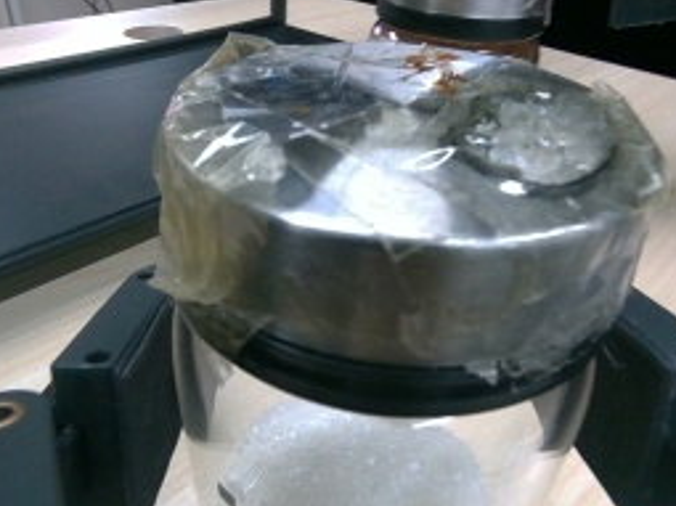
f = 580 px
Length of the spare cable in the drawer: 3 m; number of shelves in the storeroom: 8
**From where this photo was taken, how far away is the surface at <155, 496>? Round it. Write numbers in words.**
nine centimetres

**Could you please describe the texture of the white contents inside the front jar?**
Grainy, like small crystals

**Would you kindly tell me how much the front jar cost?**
I can't tell its price from the photo.

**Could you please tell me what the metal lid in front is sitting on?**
A clear jar

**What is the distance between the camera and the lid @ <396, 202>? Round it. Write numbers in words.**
six centimetres

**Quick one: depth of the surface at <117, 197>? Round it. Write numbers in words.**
twenty-six centimetres

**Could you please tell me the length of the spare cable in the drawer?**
3 m

